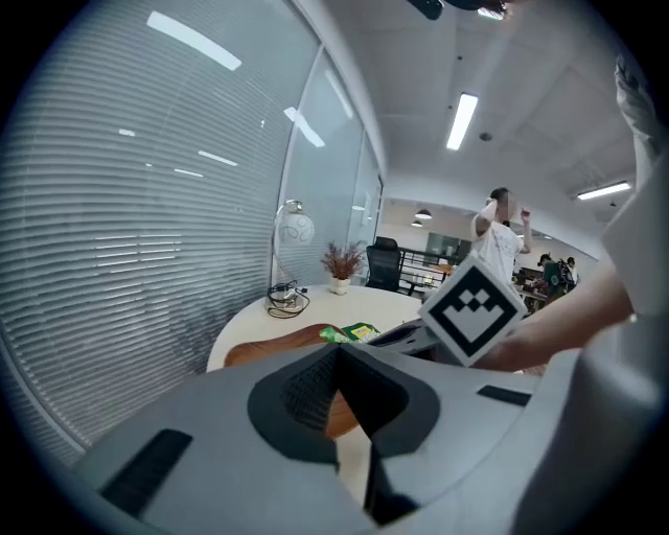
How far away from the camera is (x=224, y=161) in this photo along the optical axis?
422 mm

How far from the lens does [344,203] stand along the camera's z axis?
1.443m

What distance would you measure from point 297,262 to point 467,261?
929 mm

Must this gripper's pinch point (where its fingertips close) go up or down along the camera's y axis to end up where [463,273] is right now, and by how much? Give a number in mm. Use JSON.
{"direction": "up", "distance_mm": 47}

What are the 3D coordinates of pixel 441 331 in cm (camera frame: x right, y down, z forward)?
(8.3, 5.3, 10.6)

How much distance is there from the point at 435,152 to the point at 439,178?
0.590 m

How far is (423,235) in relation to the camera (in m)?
3.596

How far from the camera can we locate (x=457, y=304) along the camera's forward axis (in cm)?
10.2

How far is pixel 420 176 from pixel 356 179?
2.287m

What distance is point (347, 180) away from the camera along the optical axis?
4.595 feet

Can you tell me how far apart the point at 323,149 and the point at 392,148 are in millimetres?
3041

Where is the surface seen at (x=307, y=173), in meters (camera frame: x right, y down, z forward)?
(-0.166, -0.540, 0.847)

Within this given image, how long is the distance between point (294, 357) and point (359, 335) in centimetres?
40.4

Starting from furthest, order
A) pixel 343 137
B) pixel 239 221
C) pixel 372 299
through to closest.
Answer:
pixel 343 137 → pixel 372 299 → pixel 239 221

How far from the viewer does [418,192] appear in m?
3.052

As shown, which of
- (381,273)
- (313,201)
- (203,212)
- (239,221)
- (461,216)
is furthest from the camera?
(461,216)

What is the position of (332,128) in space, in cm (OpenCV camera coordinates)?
(-2.3, -101.2, 94.5)

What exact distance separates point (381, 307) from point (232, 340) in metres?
0.585

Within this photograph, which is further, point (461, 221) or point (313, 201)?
point (461, 221)

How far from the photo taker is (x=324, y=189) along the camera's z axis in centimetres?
106.4

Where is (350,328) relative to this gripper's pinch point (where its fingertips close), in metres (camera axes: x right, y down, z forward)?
(0.038, 0.147, 0.367)

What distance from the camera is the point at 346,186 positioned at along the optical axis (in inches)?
55.42

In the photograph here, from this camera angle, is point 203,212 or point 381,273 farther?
point 381,273

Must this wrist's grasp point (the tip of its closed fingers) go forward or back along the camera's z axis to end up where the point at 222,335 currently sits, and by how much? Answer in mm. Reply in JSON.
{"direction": "forward", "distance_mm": 241}

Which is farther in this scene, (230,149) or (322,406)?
(230,149)

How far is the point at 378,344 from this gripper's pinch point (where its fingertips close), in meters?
0.128

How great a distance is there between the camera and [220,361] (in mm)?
272
